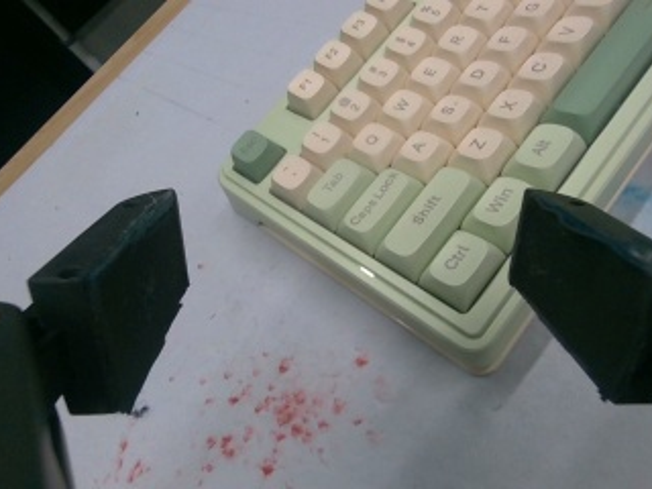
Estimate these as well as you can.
Which of the spot at (622, 141) or the spot at (131, 119) is the shorter distance from the camera?
Answer: spot at (622, 141)
Estimate depth: the spot at (369, 351). Use cm. Just the number.
Answer: 16.3
From where the camera sits, does the spot at (27, 194) lie nearer than the keyboard at (445, 113)?
Answer: no
Out of the spot at (208, 206) and the spot at (449, 180), which one is the farther away?
Answer: spot at (208, 206)
Checking: how far is the spot at (496, 329) from my camera right now? Use cm. Just the number.
Answer: 13.0
